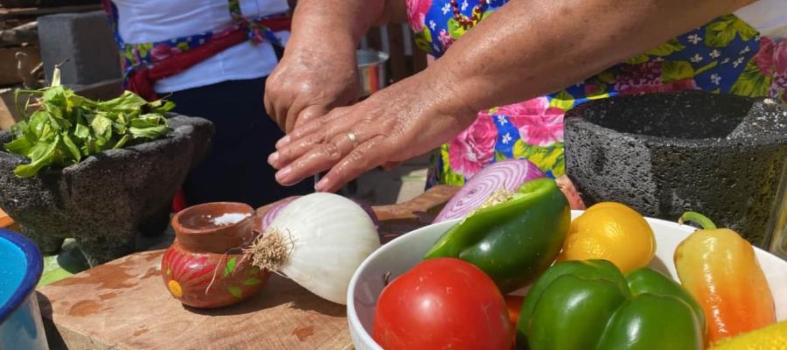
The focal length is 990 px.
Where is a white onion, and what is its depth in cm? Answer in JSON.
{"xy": [318, 243], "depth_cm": 78.2}
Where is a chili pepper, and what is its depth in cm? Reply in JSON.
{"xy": [511, 234], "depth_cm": 64.9}
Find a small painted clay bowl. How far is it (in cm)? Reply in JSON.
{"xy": [212, 256], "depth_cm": 81.0}
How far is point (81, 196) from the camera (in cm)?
92.7
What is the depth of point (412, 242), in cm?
71.8
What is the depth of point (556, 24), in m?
0.77
